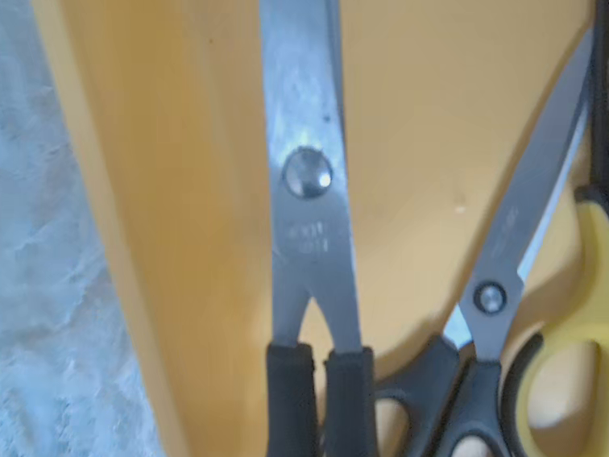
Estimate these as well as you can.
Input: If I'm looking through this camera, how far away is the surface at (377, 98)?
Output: About 167 mm.
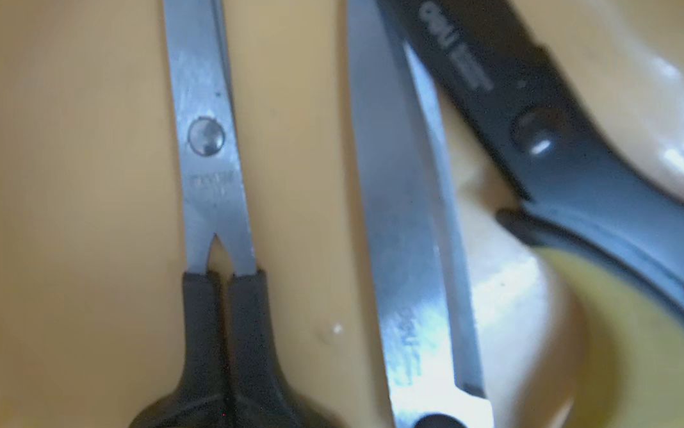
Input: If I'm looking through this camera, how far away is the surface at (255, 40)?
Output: About 78 mm.
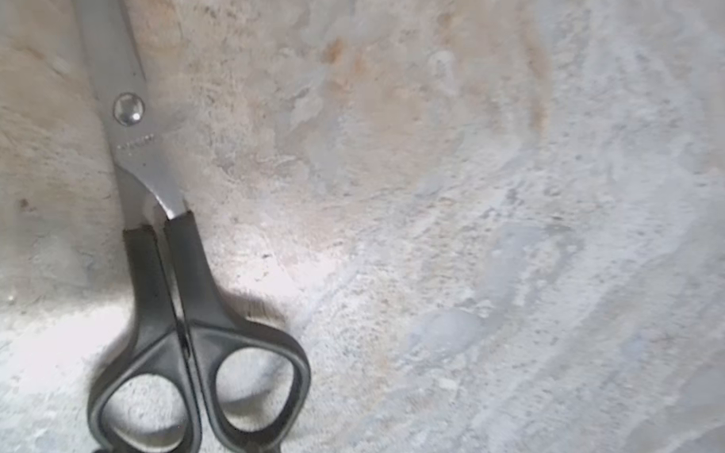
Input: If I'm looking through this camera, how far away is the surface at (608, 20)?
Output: About 134 mm.
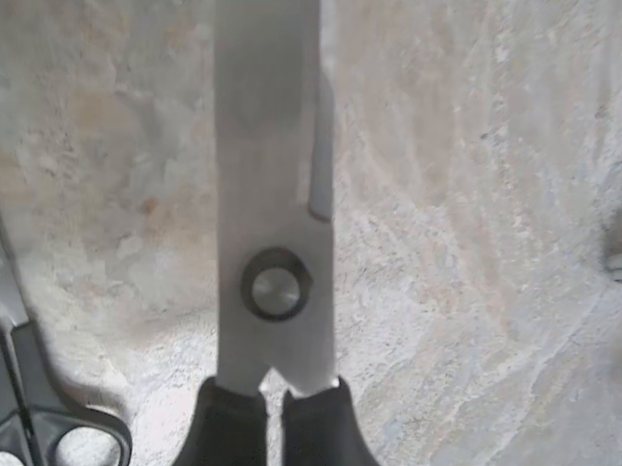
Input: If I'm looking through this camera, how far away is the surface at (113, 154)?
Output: About 142 mm.
